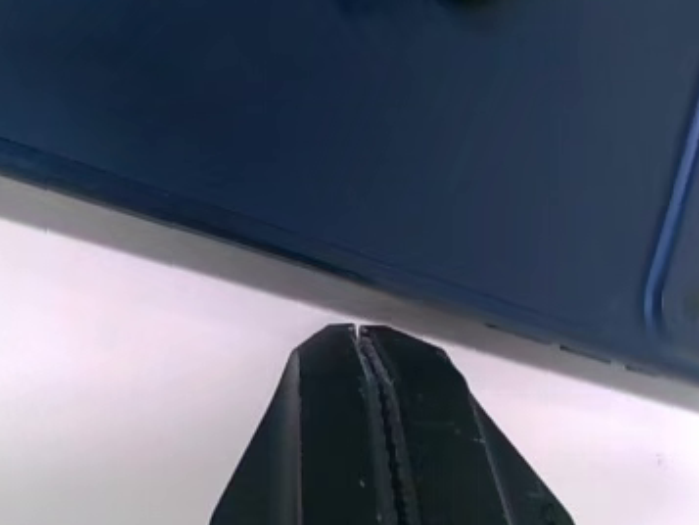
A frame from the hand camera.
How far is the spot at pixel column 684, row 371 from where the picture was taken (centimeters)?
Around 14 centimeters.
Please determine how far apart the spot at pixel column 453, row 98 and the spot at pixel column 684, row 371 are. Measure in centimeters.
Around 7 centimeters.
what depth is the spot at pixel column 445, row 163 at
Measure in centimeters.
Around 11 centimeters.
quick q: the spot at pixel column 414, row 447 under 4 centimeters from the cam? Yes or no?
No.
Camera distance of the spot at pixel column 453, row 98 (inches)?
Around 4 inches.
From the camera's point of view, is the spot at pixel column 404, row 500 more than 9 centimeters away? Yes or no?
No.
